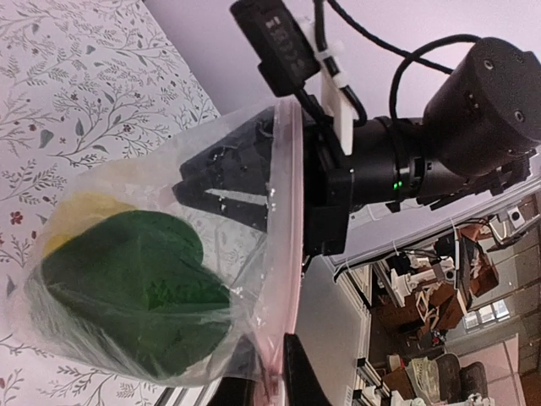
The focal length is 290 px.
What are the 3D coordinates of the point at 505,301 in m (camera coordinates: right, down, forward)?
(3.826, 1.648, 3.353)

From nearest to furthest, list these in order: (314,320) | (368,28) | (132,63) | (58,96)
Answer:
(58,96) < (132,63) < (368,28) < (314,320)

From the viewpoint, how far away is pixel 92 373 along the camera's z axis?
24.0 cm

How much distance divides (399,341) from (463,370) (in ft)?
9.186

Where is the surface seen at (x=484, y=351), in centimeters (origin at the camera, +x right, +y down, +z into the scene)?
(254.2, 178.1, 238.5)

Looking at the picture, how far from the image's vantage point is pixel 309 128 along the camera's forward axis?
0.533ft

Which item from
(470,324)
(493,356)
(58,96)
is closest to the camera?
(58,96)

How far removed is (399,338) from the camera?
3.662 metres

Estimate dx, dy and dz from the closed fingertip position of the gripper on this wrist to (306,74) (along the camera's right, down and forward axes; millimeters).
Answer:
(18, -111, 35)

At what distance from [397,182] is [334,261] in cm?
75.0

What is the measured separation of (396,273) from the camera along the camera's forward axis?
53.24 inches

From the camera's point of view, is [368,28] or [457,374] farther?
[457,374]

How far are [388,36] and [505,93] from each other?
580mm

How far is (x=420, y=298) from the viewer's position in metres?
3.283

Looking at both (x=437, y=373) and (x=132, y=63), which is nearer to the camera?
(x=132, y=63)

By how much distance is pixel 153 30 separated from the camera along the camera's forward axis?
1.979ft

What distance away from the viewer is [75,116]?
355mm

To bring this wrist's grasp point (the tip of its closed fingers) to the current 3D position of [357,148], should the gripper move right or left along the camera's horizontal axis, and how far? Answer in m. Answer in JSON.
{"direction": "right", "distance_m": 0.052}

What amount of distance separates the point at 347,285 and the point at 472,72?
2.933ft

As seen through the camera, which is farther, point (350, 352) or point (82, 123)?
point (350, 352)

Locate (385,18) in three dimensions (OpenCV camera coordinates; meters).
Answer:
(0.264, -0.408, 0.526)

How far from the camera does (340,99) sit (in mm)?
132

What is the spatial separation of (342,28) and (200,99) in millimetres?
376

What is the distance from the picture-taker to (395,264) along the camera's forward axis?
1.338 m

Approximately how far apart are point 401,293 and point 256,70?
1216mm

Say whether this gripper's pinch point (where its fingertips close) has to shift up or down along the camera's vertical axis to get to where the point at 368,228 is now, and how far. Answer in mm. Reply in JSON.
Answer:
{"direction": "down", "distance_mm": 33}

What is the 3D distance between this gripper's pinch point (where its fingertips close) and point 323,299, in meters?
0.684
